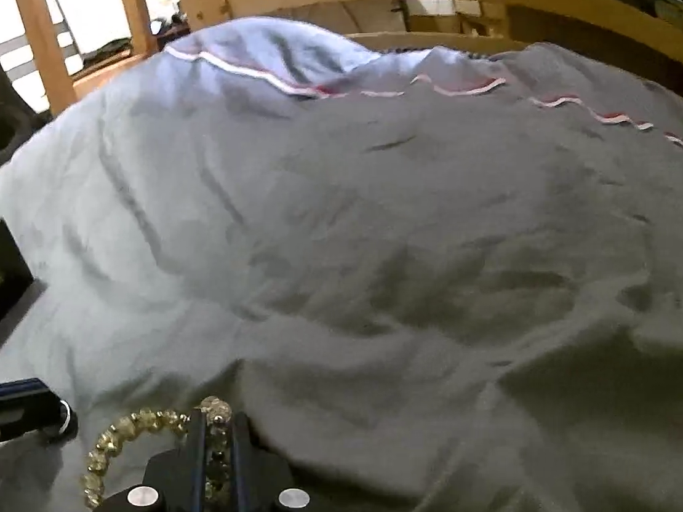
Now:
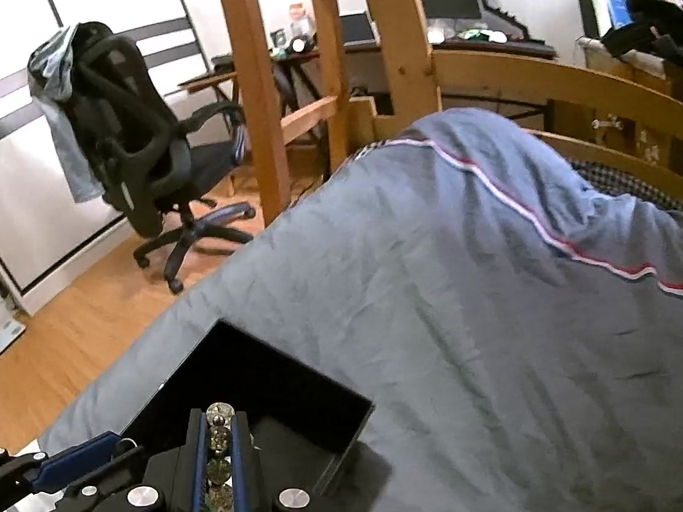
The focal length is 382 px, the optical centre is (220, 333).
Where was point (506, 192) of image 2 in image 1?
[238, 64]
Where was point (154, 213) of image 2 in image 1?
hidden
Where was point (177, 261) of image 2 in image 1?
hidden
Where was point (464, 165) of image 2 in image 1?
[196, 55]
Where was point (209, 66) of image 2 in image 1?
[86, 65]
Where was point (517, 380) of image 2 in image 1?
[186, 183]
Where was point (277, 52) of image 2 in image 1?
hidden
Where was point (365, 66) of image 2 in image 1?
hidden
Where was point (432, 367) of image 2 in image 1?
[104, 200]
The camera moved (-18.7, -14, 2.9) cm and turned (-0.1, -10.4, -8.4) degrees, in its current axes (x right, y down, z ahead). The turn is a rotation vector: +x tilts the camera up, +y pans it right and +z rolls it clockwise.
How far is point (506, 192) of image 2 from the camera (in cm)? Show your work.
In image 1: (238, 64)
Lens distortion: too large to triangulate
Estimated depth ≈ 31.3 cm
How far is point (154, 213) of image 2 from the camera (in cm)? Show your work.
In image 1: hidden, so can't triangulate
Estimated depth ≈ 135.7 cm
